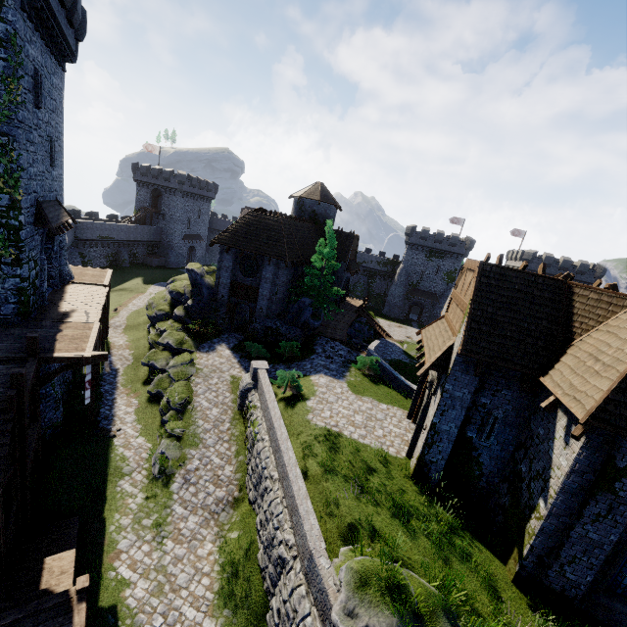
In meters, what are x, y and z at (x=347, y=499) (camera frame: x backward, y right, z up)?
(-11.41, 1.23, -6.75)

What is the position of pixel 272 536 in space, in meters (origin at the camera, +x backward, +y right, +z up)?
(-11.17, -1.45, -7.94)

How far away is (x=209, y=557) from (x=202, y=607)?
1628 millimetres

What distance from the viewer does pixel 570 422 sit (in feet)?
29.6

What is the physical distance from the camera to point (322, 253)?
27156mm

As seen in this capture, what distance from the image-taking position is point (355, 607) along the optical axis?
7633 mm

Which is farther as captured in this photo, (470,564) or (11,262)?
(11,262)

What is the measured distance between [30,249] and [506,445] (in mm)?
23001

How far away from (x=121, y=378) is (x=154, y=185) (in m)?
47.5

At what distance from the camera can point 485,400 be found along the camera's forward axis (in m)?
11.6

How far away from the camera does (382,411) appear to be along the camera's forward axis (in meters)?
17.6

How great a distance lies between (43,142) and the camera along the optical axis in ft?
53.9

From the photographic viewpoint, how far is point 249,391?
1914cm

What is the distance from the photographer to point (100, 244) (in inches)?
1928

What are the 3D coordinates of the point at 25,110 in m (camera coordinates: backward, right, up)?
(-13.67, -12.54, 8.87)

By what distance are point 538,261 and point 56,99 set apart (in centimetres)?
6240

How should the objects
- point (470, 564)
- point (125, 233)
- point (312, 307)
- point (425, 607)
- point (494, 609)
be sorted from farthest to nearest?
point (125, 233) → point (312, 307) → point (470, 564) → point (494, 609) → point (425, 607)

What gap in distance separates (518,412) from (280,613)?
1037 centimetres

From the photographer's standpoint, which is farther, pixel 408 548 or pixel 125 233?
pixel 125 233

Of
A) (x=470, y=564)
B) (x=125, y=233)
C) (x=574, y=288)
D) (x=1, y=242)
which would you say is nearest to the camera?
(x=470, y=564)

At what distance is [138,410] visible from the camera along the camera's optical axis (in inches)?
775

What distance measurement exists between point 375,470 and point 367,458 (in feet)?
2.36

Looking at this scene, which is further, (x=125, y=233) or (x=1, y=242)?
(x=125, y=233)
